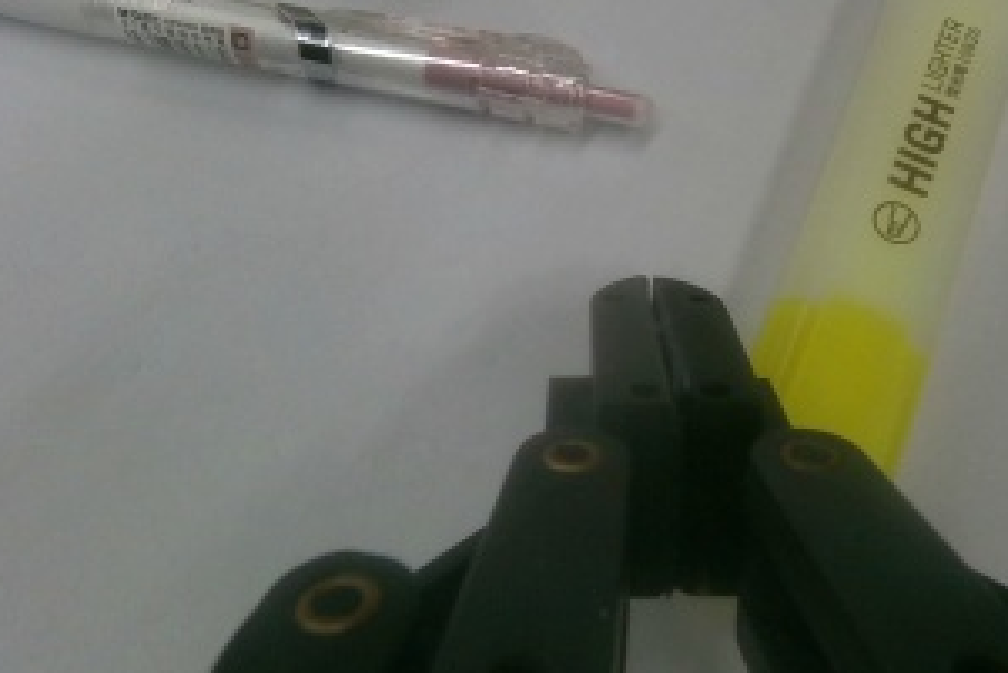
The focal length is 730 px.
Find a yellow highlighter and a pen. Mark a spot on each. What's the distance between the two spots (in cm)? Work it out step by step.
Yellow highlighter: pixel (858, 306), depth ≈ 10.9 cm
Pen: pixel (504, 75), depth ≈ 12.2 cm
Gap across the image ≈ 6.7 cm
Depth gap = 12.2 - 10.9 = 1.3 cm
Straight-line distance = √(gap across the image² + depth gap²) = √(6.7² + 1.3²) = 6.8 cm
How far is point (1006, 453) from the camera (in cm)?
11.3
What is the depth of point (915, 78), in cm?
12.2
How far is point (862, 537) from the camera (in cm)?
6.0
